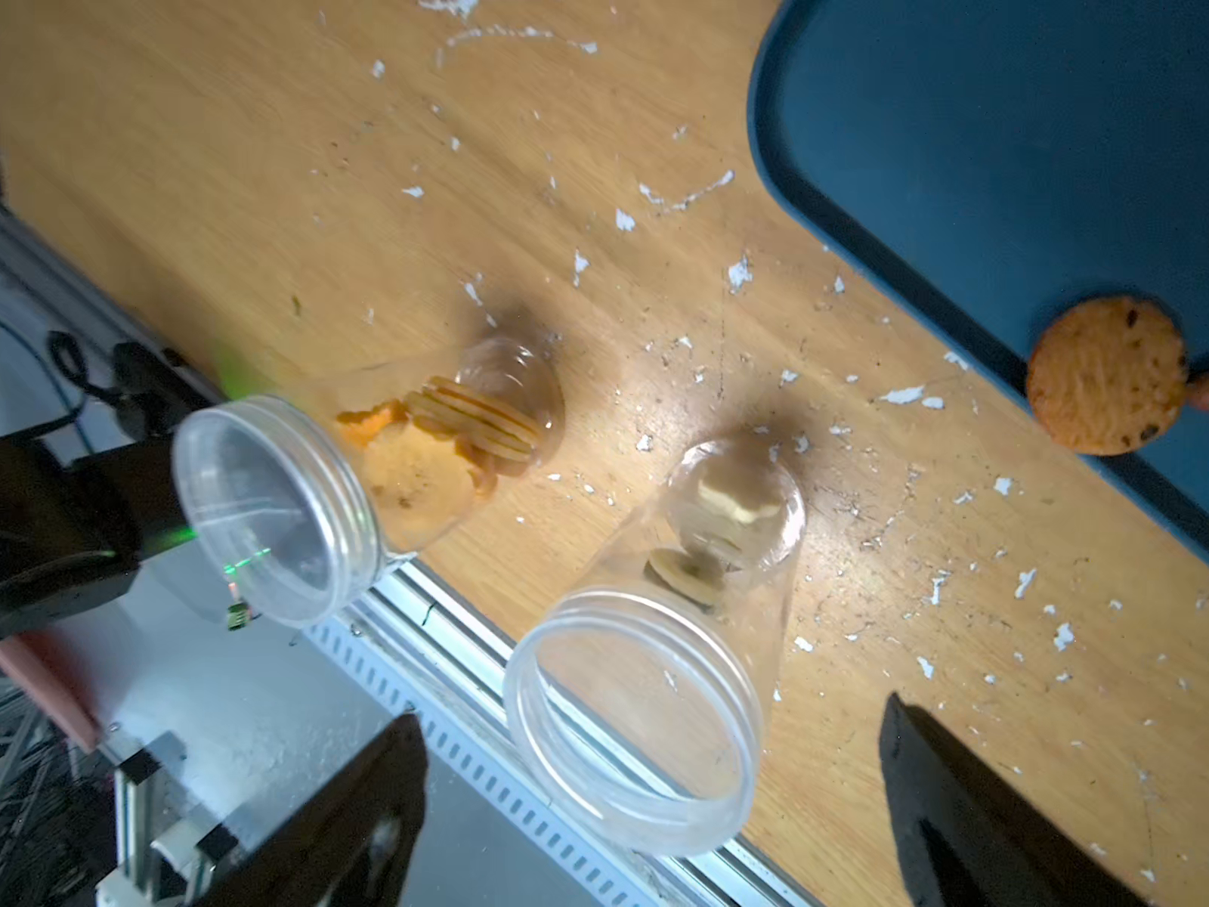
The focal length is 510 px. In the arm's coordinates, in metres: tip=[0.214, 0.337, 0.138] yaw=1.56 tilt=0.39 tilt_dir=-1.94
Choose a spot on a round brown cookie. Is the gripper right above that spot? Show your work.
Round brown cookie: at (1110, 360)
Going straight down, the gripper lands at: (678, 677)
Error right in the picture ≈ 0.096 m
Error up in the picture ≈ 0.055 m
Picture right, in the arm's axes = (cos(yaw), sin(yaw)) = (cos(1.56), sin(1.56)) = (0.011, 1.000)
Picture up, in the arm's axes = (-sin(yaw), cos(yaw)) = (-1.000, 0.011)
Move = error right · picture right + error up · picture up = 0.096 · (0.011, 1.000) + 0.055 · (-1.000, 0.011) = (-0.054, 0.097) m
New position = tip + move = (0.214, 0.337) + (-0.054, 0.097) = (0.160, 0.434) m
Length of the move = √((-0.054)² + 0.097²) = 0.111 m
Lined up (within 0.02 m)? 0.111 ≥ 0.02, so no
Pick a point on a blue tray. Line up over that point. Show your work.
Blue tray: at (1004, 149)
Going straight down, the gripper lands at: (678, 677)
Error right in the picture ≈ 0.062 m
Error up in the picture ≈ 0.109 m
Picture right, in the arm's axes = (cos(yaw), sin(yaw)) = (cos(1.56), sin(1.56)) = (0.011, 1.000)
Picture up, in the arm's axes = (-sin(yaw), cos(yaw)) = (-1.000, 0.011)
Move = error right · picture right + error up · picture up = 0.062 · (0.011, 1.000) + 0.109 · (-1.000, 0.011) = (-0.108, 0.063) m
New position = tip + move = (0.214, 0.337) + (-0.108, 0.063) = (0.106, 0.400) m
Length of the move = √((-0.108)² + 0.063²) = 0.125 m
Lined up before the move (within 0.02 m)? 0.125 ≥ 0.02, so no
